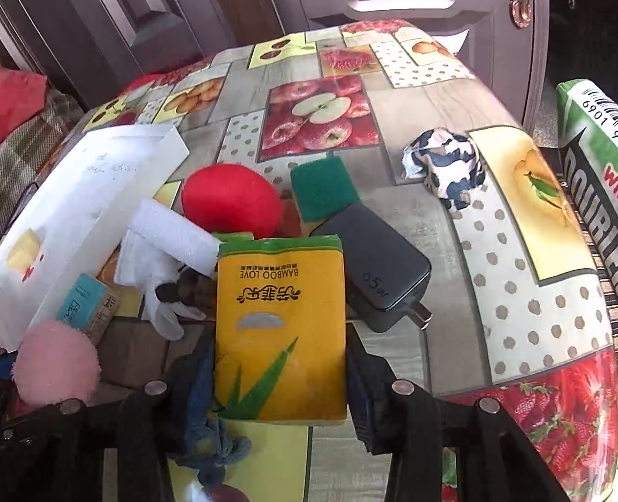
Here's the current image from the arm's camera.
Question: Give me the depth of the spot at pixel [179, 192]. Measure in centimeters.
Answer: Around 28.7 cm.

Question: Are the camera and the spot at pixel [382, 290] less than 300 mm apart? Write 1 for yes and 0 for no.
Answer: 1

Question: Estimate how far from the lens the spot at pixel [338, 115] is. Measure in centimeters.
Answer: Looks like 30.0 cm.

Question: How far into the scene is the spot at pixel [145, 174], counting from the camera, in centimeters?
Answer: 27.0 cm from the camera.

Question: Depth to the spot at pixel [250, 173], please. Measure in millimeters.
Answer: I'd estimate 187 mm.

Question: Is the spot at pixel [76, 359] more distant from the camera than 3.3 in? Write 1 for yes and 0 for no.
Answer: 1

